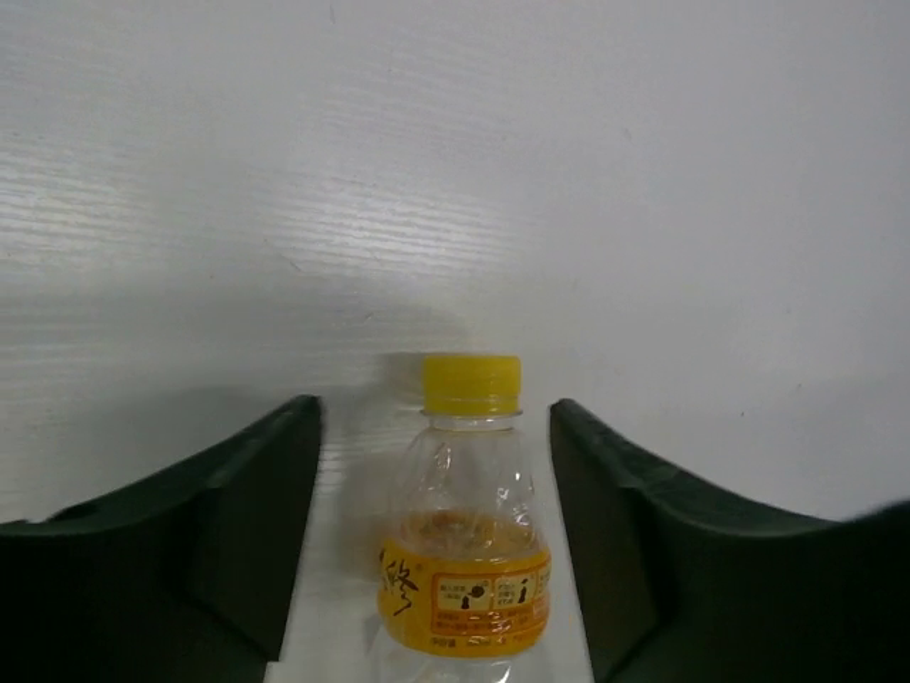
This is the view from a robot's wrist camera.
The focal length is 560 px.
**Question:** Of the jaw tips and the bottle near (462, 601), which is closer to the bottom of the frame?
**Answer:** the bottle near (462, 601)

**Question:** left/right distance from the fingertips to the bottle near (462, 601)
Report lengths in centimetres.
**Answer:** right: 0.7 cm

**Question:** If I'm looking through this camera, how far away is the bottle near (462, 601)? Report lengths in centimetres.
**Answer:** 15.4 cm

